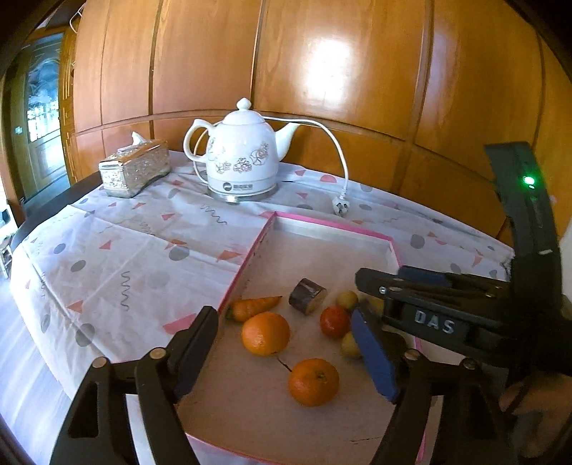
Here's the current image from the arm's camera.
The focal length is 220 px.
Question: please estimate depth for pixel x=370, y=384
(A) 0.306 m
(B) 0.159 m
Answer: (B)

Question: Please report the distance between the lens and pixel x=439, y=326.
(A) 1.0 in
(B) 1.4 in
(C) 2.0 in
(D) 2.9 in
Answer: (D)

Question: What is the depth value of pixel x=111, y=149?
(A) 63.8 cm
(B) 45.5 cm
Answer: (A)

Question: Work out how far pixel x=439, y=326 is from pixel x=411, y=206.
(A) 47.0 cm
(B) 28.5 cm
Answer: (A)

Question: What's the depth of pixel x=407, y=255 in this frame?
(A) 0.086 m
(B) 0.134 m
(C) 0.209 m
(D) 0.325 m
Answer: (D)

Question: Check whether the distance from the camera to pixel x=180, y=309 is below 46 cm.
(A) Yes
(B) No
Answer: (A)

